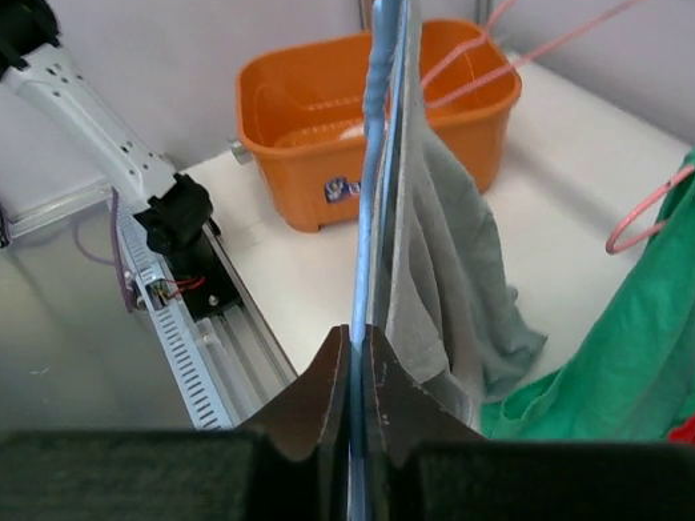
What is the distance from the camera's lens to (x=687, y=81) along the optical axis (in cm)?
79.7

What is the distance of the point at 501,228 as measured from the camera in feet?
2.436

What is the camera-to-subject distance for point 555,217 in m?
0.743

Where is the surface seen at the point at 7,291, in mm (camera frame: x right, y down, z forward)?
(-514, 46, 790)

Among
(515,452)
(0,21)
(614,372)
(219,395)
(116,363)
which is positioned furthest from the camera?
(116,363)

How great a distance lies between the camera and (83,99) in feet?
1.901

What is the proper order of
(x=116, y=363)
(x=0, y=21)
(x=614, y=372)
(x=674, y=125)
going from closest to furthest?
(x=614, y=372) → (x=0, y=21) → (x=116, y=363) → (x=674, y=125)

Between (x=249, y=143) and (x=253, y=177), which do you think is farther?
(x=253, y=177)

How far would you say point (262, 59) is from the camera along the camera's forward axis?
82.0 centimetres

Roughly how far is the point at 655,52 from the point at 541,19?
0.837 ft

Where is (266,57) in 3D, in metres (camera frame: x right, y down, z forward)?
(-0.126, -0.316, 0.821)

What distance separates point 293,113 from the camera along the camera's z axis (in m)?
0.900

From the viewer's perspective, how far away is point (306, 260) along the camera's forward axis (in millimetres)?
750

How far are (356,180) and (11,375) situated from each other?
1.712 feet

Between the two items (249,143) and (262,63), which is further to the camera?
(262,63)

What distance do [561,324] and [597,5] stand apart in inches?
23.64

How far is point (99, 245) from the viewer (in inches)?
32.67

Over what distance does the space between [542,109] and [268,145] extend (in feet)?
1.605

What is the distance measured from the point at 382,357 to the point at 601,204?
741mm

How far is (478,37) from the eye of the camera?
0.797m

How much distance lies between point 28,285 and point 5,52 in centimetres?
39.2

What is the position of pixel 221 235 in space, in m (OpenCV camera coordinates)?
(-0.194, -0.039, 0.810)

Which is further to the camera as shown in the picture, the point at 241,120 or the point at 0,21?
the point at 241,120
